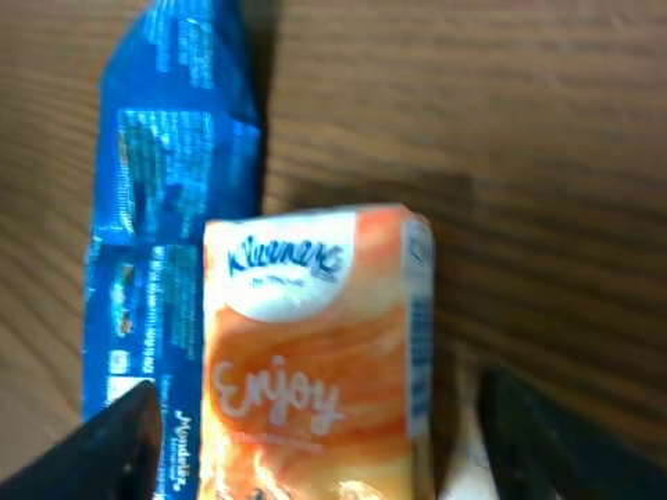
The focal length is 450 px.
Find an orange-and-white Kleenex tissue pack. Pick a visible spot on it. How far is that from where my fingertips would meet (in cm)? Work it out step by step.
Where the fingertips would meet: pixel (306, 413), depth ~ 9.5 cm
Orange-and-white Kleenex tissue pack: pixel (318, 284), depth ~ 9.5 cm
Forward = object depth - fingertip depth = 9.5 - 9.5 = 0.0 cm
Right of the fingertips ~ 0.3 cm
Down from the fingertips ~ -2.7 cm
Distance = sqrt(forward**2 + right**2 + down**2) = sqrt(0.0**2 + 0.3**2 + (-2.7)**2) = 2.7 cm
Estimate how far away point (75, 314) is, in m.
0.18
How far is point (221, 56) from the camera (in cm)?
12.4
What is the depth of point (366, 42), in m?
0.13
